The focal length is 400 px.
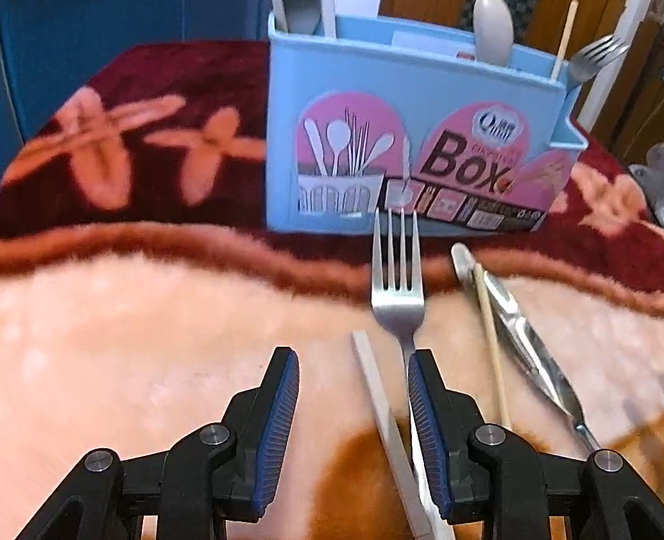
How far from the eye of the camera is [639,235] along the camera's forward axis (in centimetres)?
25.1

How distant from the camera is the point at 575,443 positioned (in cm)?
14.4

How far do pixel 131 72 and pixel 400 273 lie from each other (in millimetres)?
342

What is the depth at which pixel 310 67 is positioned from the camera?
14.8 centimetres

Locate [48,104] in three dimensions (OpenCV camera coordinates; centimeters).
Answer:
(-49.3, -27.5, 50.9)

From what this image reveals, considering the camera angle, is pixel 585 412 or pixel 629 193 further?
pixel 629 193

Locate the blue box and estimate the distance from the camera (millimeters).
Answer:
(405,124), 170 millimeters

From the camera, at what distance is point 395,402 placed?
0.509 feet

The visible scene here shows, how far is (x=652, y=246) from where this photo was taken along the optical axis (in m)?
0.247

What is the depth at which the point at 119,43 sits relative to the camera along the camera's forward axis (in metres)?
0.600

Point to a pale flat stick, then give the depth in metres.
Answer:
(385, 415), 0.149 metres

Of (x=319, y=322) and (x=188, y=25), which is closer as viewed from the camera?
(x=319, y=322)

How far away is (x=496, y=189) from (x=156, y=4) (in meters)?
0.815

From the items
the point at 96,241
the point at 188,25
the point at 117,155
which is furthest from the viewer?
the point at 188,25

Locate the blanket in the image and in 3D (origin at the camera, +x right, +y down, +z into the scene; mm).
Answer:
(108,343), at (-99, 33, 153)

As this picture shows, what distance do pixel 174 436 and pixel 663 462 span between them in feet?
0.767

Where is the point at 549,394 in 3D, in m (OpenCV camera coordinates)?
(0.100, 0.059, 0.158)

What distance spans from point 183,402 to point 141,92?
0.951 feet

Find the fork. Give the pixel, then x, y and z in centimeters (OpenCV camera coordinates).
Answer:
[398, 293], at (3.2, 1.1, 19.0)

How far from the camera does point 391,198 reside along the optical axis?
20.2 cm

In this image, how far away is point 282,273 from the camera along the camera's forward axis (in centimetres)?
19.2
